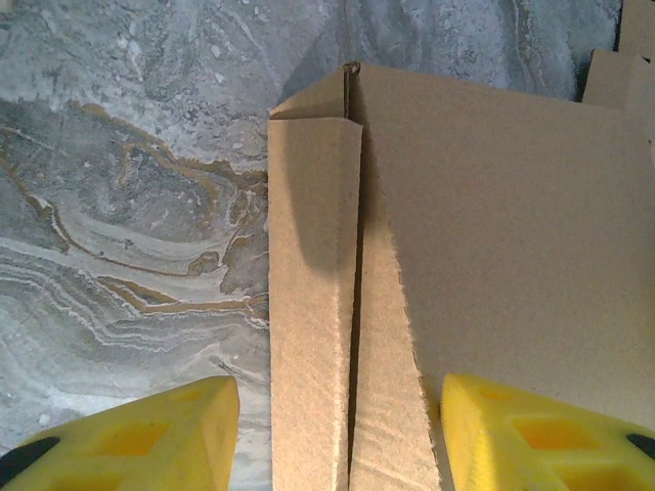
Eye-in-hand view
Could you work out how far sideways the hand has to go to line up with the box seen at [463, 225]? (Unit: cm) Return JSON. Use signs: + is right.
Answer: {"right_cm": 3.5}
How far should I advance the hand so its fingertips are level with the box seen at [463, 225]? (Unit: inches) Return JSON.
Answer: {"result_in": 1.4}
